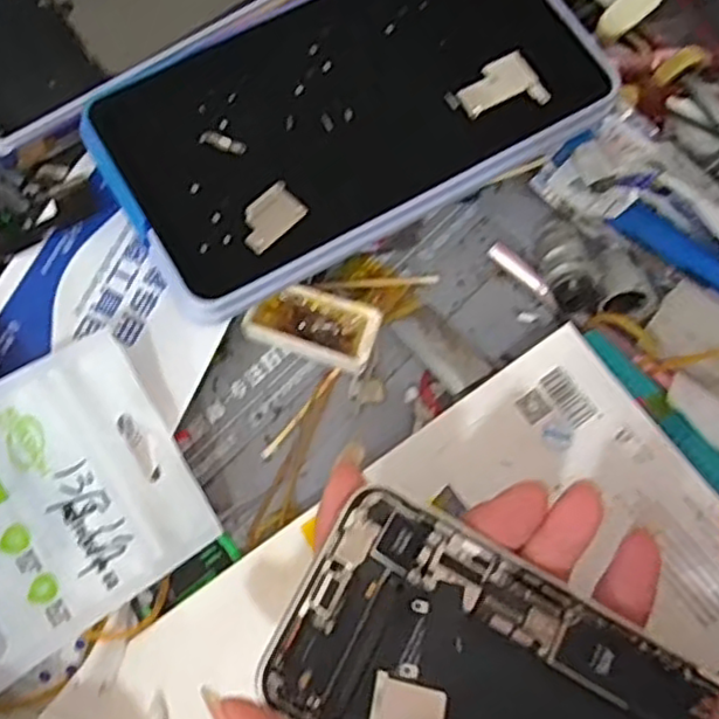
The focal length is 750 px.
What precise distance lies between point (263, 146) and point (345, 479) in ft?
0.440

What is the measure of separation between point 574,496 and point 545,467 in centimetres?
5.8

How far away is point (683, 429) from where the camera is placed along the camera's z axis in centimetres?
29.3

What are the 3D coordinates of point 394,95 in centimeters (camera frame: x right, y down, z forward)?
(1.2, -10.3, 30.4)

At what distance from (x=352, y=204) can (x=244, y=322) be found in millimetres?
61

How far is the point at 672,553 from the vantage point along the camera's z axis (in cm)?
27.5

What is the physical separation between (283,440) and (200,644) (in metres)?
0.078

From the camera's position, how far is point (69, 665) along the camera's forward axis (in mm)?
221

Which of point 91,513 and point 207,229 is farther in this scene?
point 207,229

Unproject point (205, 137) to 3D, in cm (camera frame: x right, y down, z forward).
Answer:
(-6.0, -8.4, 28.1)

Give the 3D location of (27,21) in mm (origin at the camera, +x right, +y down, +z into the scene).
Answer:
(-131, -133, 283)

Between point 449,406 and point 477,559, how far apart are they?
0.075 m

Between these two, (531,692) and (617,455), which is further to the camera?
(617,455)

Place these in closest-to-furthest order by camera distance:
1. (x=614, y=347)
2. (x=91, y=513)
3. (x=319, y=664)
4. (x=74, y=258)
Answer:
(x=319, y=664) < (x=91, y=513) < (x=74, y=258) < (x=614, y=347)

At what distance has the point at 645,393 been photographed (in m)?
0.295

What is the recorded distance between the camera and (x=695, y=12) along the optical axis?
365mm

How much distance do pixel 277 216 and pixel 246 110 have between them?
46mm

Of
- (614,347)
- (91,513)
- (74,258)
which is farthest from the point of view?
(614,347)

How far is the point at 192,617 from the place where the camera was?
23.9cm

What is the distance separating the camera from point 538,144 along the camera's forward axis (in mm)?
328

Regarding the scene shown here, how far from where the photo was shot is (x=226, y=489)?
26.7 cm

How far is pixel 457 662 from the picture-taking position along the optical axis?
0.694 feet
